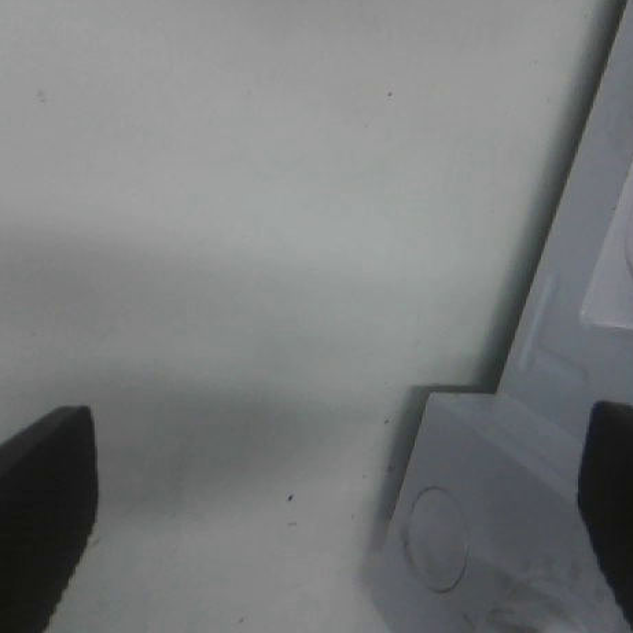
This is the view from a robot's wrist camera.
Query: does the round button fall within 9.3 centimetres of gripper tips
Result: No.
